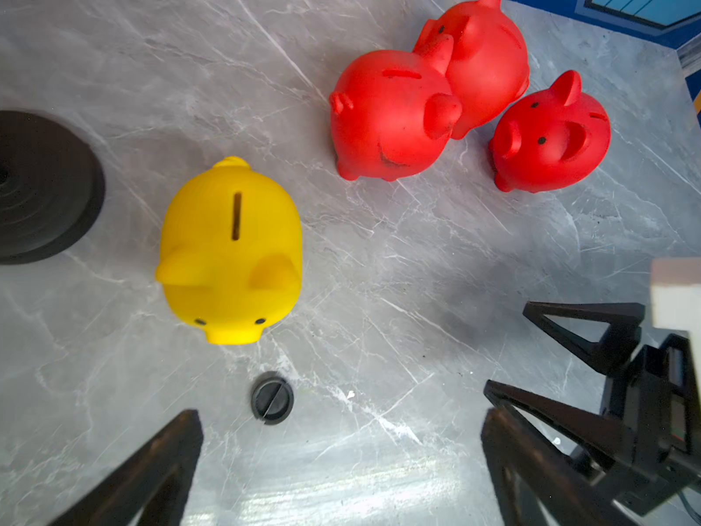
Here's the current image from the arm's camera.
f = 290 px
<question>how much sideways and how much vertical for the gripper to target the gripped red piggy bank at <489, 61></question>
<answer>14 cm to the right / 12 cm up</answer>
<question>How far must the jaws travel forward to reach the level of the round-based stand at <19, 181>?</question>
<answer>16 cm</answer>
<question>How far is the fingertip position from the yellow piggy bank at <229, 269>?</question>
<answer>11 cm</answer>
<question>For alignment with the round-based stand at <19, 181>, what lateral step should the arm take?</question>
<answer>24 cm to the left</answer>
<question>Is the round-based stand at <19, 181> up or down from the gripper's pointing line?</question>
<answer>up</answer>
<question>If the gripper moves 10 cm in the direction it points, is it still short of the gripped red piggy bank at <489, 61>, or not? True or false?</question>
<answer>true</answer>
